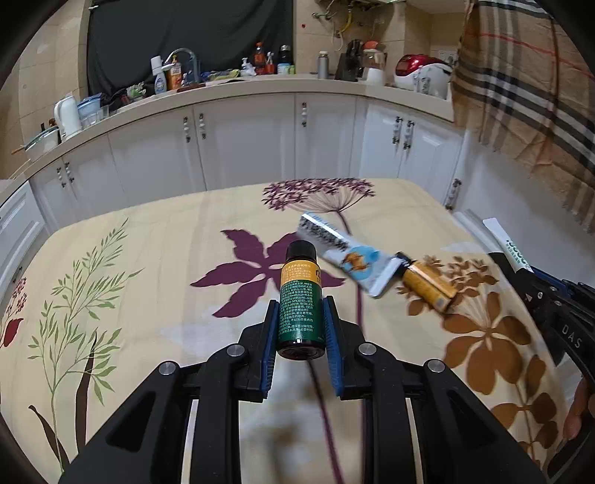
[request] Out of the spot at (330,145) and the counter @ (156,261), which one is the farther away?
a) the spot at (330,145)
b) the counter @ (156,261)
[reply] a
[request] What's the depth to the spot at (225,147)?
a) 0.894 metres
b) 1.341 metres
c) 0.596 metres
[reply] a
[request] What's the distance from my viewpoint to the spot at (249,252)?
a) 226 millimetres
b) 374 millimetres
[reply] a
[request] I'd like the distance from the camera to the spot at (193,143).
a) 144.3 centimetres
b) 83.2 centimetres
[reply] b
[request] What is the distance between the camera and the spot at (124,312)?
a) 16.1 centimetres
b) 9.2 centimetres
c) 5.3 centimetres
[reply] a
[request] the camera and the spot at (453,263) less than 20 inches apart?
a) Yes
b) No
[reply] a
